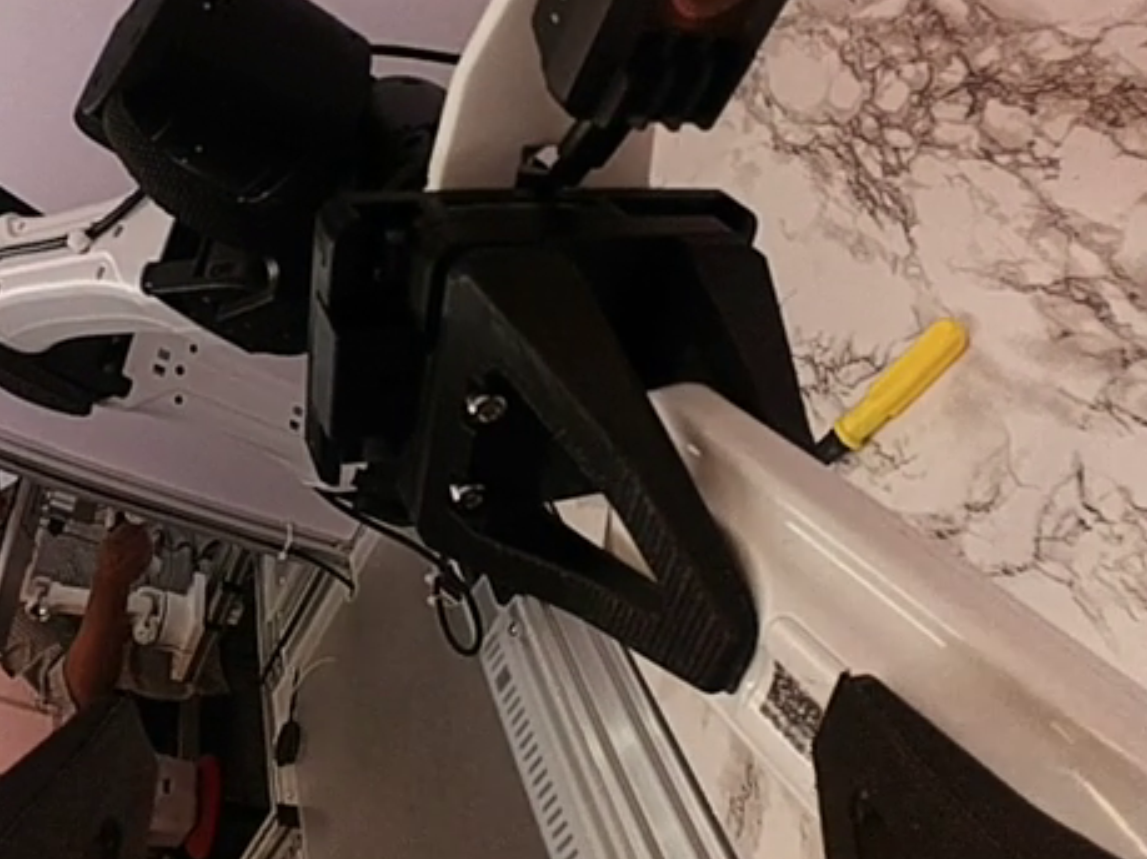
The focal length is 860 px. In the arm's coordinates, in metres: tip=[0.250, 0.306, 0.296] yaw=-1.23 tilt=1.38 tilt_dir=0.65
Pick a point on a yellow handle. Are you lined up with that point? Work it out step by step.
Yellow handle: pixel (943, 343)
Going straight down, the gripper lands at: (755, 766)
Gap right in the picture ~ -0.028 m (as if seen from straight overhead; perspective puts the point's pixel right of the landing spot)
Gap up in the picture ~ 0.209 m
Picture right, in the arm's axes = (cos(yaw), sin(yaw)) = (cos(-1.23), sin(-1.23)) = (0.334, -0.942)
Picture up, in the arm's axes = (-sin(yaw), cos(yaw)) = (0.942, 0.334)
Move = gap right * picture right + gap up * picture up = -0.028 * (0.334, -0.942) + 0.209 * (0.942, 0.334) = (0.188, 0.096) m
New position = tip + move = (0.250, 0.306) + (0.188, 0.096) = (0.438, 0.402) m
Distance to move = sqrt(0.188**2 + 0.096**2) = 0.211 m
Lined up (within 0.02 m)? 0.211 >= 0.02, so no
